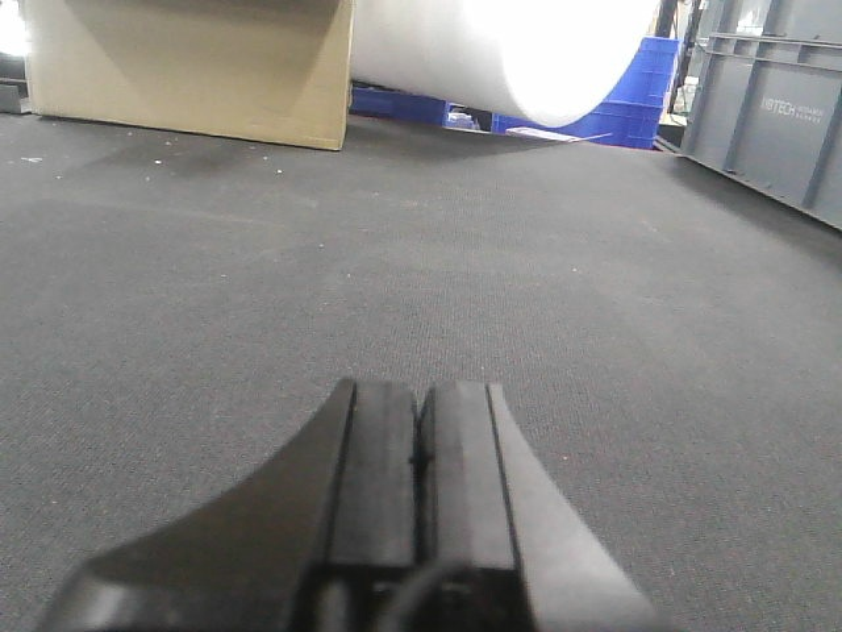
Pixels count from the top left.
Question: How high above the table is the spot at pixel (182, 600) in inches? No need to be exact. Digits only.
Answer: 6

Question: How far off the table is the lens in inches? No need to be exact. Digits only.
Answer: 8

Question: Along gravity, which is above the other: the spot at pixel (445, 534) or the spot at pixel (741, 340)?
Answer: spot at pixel (445, 534)

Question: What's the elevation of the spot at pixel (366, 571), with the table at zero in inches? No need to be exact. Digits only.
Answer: 6

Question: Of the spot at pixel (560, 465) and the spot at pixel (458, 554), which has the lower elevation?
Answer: spot at pixel (560, 465)

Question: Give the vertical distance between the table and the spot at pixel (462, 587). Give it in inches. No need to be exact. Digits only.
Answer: 6

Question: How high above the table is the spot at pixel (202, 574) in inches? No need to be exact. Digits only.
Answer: 6

